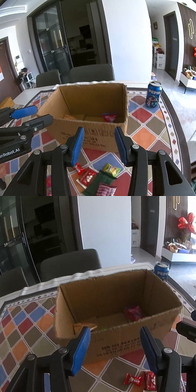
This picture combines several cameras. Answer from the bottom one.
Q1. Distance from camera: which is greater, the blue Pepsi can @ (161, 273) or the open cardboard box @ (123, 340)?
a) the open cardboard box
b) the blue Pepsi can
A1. b)

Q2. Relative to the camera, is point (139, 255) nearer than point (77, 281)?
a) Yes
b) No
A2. b)

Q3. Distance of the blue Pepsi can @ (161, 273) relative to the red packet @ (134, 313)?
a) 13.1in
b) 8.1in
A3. b)

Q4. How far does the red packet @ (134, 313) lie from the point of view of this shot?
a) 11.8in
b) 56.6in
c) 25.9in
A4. a)

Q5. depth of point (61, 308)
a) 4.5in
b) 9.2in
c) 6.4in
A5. b)

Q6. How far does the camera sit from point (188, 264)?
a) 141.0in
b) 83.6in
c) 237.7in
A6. b)

